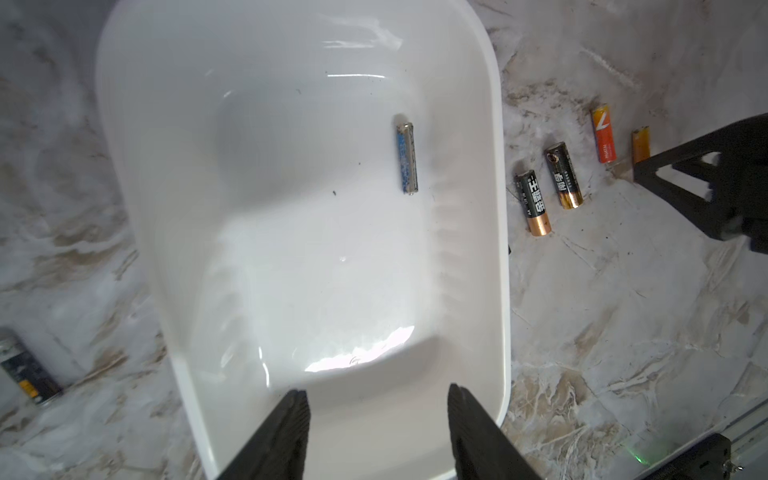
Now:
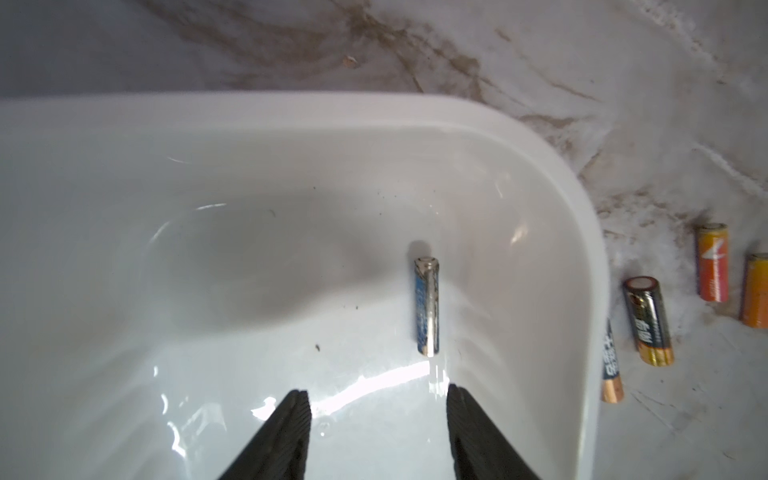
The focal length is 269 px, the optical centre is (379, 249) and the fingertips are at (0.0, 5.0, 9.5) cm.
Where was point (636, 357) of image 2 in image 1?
[561, 209]
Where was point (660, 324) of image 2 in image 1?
[570, 175]
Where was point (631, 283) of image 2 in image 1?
[548, 148]
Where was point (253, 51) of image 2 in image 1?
out of view
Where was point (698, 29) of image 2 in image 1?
out of view
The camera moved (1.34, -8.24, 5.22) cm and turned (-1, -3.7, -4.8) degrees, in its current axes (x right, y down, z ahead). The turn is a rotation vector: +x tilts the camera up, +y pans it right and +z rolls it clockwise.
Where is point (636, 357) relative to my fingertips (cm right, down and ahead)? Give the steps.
Match in image 1: (561, 209)
Lens distortion: small, but non-square pixels can throw off triangulation
Depth ≈ 16.3 cm
Right of the camera ≈ 15.6 cm
Down from the camera ≈ 6.1 cm
From the fingertips = (right, down, depth) − fingertips = (15.6, 6.1, 16.3) − (0.0, 5.0, 9.5) = (15.6, 1.1, 6.8) cm
Between the fingers? no
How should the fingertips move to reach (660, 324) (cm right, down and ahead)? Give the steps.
Match in image 1: (570, 175)
Lens distortion: small, but non-square pixels can throw off triangulation
Depth ≈ 14.2 cm
Right of the camera ≈ 14.9 cm
Down from the camera ≈ 3.7 cm
From the fingertips = (right, down, depth) − fingertips = (14.9, 3.7, 14.2) − (0.0, 5.0, 9.5) = (14.9, -1.3, 4.7) cm
Between the fingers? no
